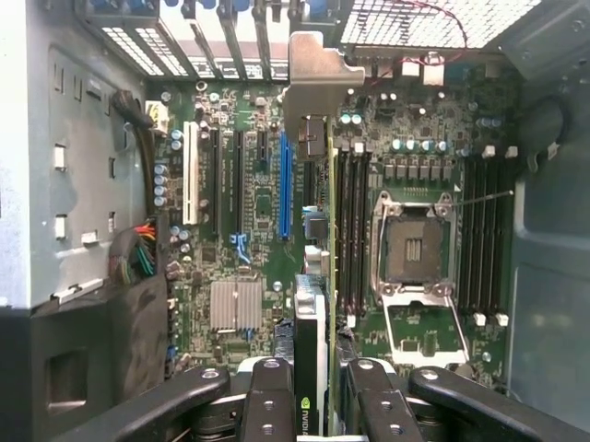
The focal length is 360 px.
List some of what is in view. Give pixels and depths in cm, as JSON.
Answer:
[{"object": "gpu", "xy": [311, 322], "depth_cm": 12.4}]

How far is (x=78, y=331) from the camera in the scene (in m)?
0.192

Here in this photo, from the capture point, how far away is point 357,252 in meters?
0.322

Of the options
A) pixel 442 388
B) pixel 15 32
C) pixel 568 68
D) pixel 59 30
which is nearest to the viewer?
pixel 442 388

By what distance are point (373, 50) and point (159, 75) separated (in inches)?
6.96

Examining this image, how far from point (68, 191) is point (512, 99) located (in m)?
0.355

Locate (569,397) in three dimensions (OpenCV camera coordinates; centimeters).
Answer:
(19.9, 12.5, 26.0)

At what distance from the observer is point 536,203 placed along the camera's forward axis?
0.304 m

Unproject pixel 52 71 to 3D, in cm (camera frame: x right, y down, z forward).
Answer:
(-12.8, -8.1, 19.0)

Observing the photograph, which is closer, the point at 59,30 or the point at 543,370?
the point at 59,30

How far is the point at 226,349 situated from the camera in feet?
1.072

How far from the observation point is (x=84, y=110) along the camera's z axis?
221 millimetres

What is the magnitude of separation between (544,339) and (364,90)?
0.251 m

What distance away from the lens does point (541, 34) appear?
23.5cm

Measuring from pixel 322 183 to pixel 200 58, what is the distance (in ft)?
0.453

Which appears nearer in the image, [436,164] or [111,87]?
[111,87]

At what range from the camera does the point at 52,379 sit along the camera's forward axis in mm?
189

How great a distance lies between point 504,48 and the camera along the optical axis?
268 mm
